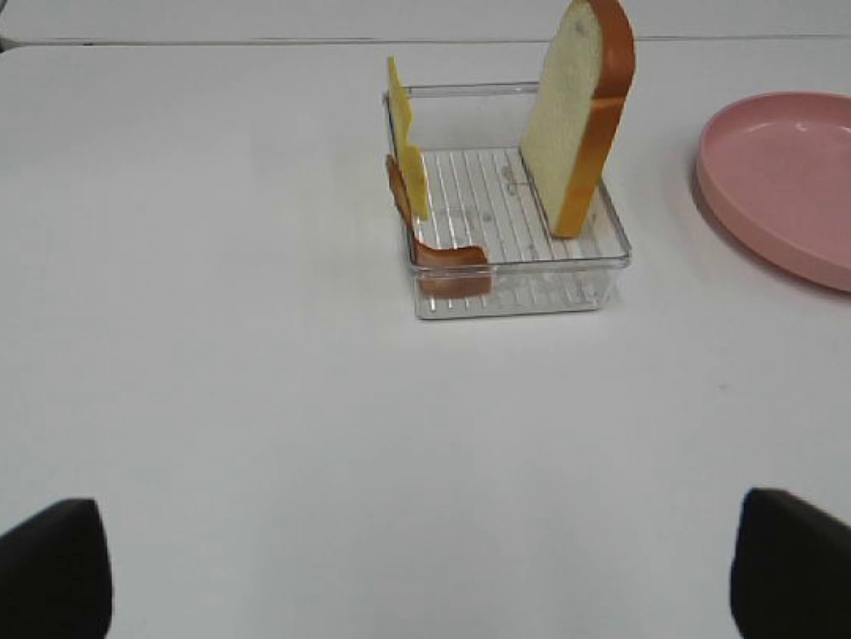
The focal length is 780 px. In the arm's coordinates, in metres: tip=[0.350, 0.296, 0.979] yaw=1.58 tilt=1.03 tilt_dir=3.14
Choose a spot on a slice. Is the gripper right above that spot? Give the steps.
Slice: at (587, 74)
Going straight down, the gripper lands: below the image
Offset right in the image ≈ 0.106 m
Offset up in the image ≈ 0.365 m
Image right, in the arm's axes = (cos(yaw), sin(yaw)) = (cos(1.58), sin(1.58)) = (-0.009, 1.000)
Image up, in the arm's axes = (-sin(yaw), cos(yaw)) = (-1.000, -0.009)
Move = offset right · image right + offset up · image up = 0.106 · (-0.009, 1.000) + 0.365 · (-1.000, -0.009) = (-0.366, 0.103) m
Target = tip + move = (0.350, 0.296) + (-0.366, 0.103) = (-0.016, 0.399) m
Length of the move = √((-0.366)² + 0.103²) = 0.380 m
Lined up (within 0.02 m)? 0.380 ≥ 0.02, so no
